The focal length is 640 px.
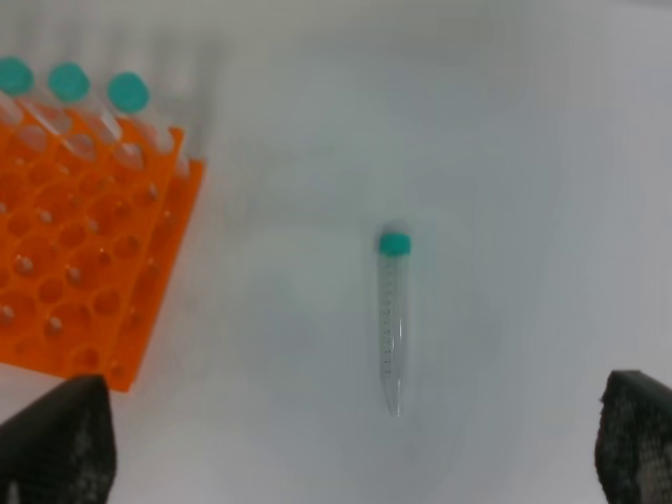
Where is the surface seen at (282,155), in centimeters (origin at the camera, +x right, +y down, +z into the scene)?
(-3.9, -6.9, 45.3)

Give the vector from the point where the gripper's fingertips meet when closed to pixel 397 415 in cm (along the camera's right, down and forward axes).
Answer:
(3.4, 6.9, 27.2)

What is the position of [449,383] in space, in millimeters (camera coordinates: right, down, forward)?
(69, 81, 397)

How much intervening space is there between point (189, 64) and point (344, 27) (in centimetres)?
12.0

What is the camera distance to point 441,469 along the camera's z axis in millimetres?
381

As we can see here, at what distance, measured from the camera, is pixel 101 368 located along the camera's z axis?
1.229 ft

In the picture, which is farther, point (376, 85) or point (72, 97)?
point (376, 85)

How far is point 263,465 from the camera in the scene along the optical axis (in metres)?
0.385

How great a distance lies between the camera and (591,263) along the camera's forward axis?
0.419 m

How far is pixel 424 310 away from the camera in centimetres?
41.2

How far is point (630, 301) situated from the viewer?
1.343ft

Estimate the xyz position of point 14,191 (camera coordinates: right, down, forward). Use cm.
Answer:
(-20.7, -3.9, 41.3)

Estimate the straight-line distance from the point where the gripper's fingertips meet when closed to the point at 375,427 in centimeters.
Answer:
28.1

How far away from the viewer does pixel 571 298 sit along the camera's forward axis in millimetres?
411

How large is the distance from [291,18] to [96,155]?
18.5 centimetres

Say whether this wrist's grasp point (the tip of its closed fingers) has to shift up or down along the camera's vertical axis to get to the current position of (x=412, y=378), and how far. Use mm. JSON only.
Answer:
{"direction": "down", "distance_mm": 48}

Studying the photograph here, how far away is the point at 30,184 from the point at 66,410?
34.2 centimetres

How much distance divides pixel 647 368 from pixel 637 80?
0.679 feet

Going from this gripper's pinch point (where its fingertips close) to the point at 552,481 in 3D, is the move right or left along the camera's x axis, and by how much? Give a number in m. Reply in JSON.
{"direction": "right", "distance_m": 0.123}

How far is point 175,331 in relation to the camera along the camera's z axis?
1.358ft

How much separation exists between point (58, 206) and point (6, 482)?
351mm

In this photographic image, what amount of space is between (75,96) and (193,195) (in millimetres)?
107

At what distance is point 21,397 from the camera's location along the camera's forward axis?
1.382ft
